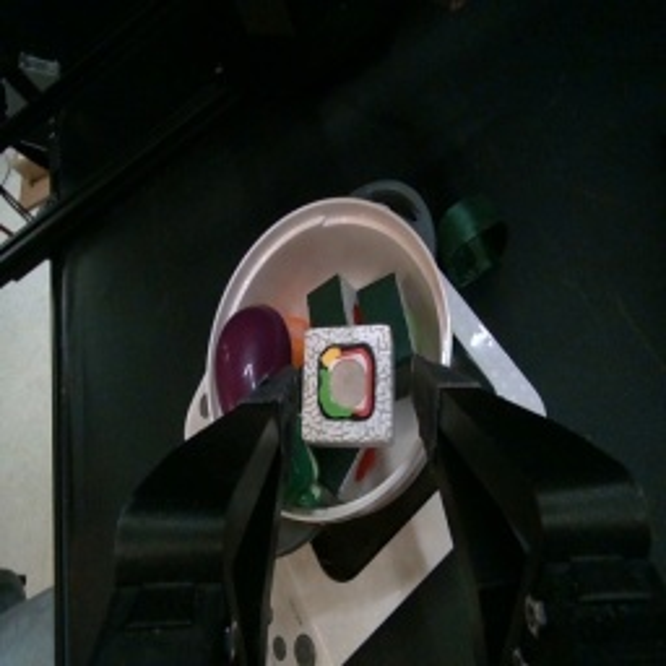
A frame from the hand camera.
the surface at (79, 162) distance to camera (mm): 474
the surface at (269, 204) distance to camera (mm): 367
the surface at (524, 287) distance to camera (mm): 274
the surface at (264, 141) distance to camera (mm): 393
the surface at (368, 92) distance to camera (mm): 368
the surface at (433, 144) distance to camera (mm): 329
